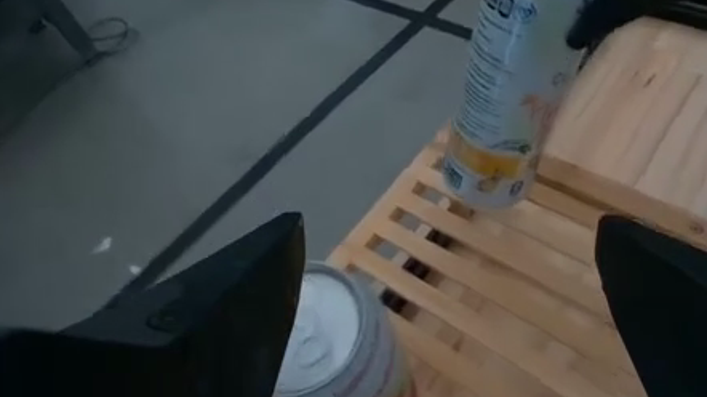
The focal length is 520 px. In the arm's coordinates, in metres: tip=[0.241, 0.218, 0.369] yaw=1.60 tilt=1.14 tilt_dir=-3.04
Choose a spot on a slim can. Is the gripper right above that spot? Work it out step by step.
Slim can: at (514, 69)
Spot straight below the gripper: below the image
Gap right in the image ≈ 0.027 m
Gap up in the image ≈ 0.144 m
Image right, in the arm's axes = (cos(yaw), sin(yaw)) = (cos(1.60), sin(1.60)) = (-0.029, 1.000)
Image up, in the arm's axes = (-sin(yaw), cos(yaw)) = (-1.000, -0.029)
Move = gap right * image right + gap up * image up = 0.027 * (-0.029, 1.000) + 0.144 * (-1.000, -0.029) = (-0.145, 0.023) m
New position = tip + move = (0.241, 0.218) + (-0.145, 0.023) = (0.096, 0.241) m
Length of the move = sqrt((-0.145)^2 + 0.023^2) = 0.147 m
Lined up (within 0.02 m)? 0.147 >= 0.02, so no
